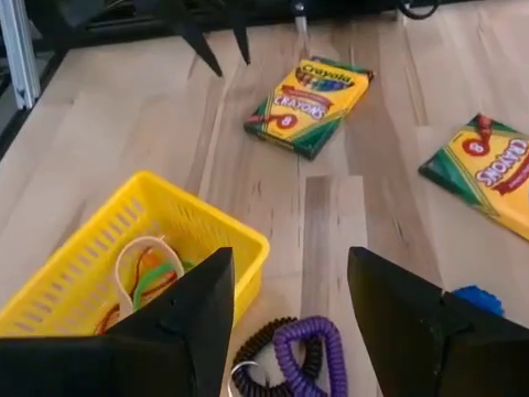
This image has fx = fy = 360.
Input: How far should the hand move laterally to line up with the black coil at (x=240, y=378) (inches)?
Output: left by 0.9
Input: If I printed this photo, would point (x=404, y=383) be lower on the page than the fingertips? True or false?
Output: True
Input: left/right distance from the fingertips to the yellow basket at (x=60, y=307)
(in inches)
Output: left by 5.5
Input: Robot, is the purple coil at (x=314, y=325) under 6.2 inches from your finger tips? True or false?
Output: True
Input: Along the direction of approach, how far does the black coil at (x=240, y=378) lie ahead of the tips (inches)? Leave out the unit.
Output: 2.5
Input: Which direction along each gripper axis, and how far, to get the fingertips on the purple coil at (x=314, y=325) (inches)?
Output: right by 0.7, down by 3.3 and forward by 2.8
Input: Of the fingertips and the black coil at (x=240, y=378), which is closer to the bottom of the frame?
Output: The black coil at (x=240, y=378)
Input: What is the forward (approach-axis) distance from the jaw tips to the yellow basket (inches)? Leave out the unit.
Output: 3.6
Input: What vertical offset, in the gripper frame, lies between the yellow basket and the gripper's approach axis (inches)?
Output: down by 3.5
